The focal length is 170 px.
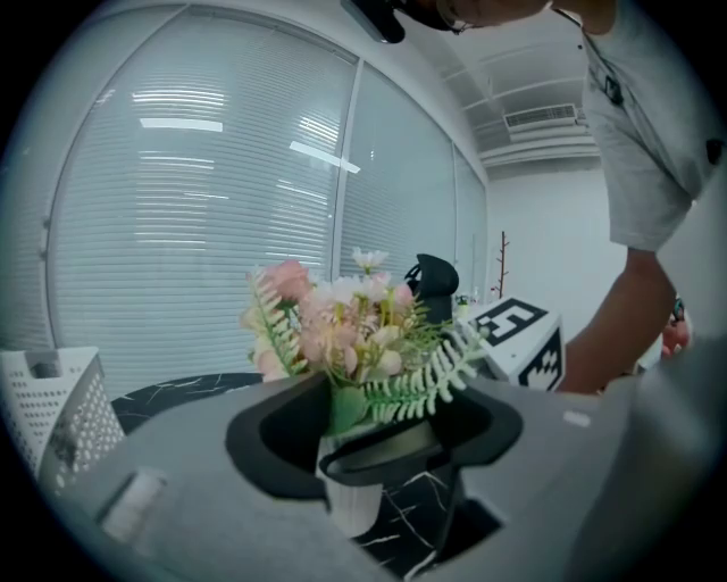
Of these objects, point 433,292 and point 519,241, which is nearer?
point 433,292

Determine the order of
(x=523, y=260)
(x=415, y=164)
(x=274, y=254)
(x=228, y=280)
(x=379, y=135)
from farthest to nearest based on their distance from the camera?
(x=523, y=260)
(x=415, y=164)
(x=379, y=135)
(x=274, y=254)
(x=228, y=280)

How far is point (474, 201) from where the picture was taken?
158.2 cm

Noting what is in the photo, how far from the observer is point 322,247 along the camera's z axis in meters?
0.632

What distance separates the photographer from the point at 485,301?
6.577ft

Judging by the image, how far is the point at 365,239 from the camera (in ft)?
2.454

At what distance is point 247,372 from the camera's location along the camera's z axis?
1.622 feet

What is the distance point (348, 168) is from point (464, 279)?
4.547 feet

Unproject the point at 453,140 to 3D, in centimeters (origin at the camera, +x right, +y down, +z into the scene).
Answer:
(81.6, -144.3, 123.3)

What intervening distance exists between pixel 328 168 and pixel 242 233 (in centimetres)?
41.8

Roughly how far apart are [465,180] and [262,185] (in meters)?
1.792

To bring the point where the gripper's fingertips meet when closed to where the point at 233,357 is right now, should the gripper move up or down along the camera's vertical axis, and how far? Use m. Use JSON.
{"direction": "down", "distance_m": 0.177}

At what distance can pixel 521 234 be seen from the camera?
1.695 meters

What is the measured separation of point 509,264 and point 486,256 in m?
0.315

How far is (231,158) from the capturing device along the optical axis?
0.380m

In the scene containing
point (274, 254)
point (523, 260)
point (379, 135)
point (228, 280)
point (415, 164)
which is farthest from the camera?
point (523, 260)

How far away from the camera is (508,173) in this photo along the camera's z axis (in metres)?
1.706

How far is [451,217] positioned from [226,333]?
5.134 ft

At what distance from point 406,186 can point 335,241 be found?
1.891ft

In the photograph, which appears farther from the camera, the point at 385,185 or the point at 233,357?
the point at 385,185

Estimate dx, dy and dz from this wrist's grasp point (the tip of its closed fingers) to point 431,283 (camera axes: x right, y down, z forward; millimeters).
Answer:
(233, -77, 533)

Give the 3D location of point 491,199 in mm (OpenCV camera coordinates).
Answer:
(1673, -1239, 1889)

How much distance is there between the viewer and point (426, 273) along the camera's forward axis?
61.4 cm

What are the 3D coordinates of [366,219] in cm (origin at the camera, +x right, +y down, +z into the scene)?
(-1.3, -31.6, 73.9)

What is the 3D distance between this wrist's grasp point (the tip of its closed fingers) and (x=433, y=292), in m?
0.626

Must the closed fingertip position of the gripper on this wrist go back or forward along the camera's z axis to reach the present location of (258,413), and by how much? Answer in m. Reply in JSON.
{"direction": "back", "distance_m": 0.052}
